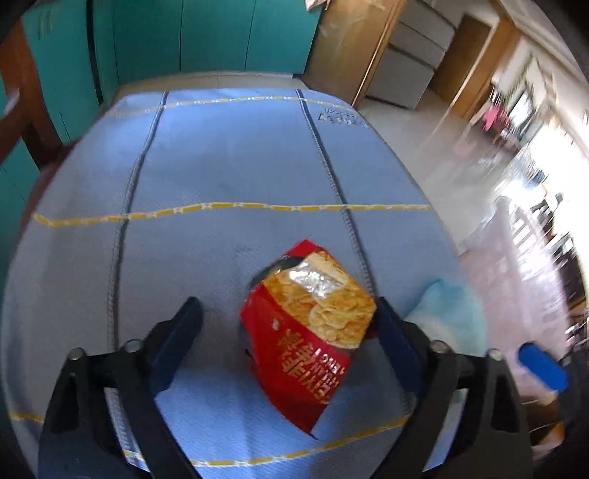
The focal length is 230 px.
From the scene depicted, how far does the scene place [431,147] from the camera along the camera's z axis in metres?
1.391

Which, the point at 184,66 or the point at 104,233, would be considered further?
the point at 184,66

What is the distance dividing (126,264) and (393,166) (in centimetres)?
25.0

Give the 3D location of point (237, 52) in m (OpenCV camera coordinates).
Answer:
(-0.338, -1.163, 1.034)

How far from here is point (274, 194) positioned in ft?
0.533

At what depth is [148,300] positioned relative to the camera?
0.350ft

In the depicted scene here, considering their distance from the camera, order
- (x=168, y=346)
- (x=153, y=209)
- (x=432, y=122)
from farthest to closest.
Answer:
(x=432, y=122) > (x=153, y=209) > (x=168, y=346)

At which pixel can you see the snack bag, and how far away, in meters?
(313, 326), 0.087 meters

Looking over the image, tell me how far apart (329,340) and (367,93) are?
1828 mm

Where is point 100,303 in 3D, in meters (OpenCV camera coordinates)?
(-0.115, 0.039, 0.096)

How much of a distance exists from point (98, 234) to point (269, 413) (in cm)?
15.5

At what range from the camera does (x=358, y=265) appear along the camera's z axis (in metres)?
0.148

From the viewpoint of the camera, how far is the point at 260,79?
119.9cm

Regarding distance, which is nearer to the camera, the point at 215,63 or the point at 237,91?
the point at 237,91

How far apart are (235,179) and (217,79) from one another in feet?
4.612

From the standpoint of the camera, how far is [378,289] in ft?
0.465

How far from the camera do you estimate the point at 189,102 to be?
8.06 inches

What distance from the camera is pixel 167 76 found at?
3.295 feet
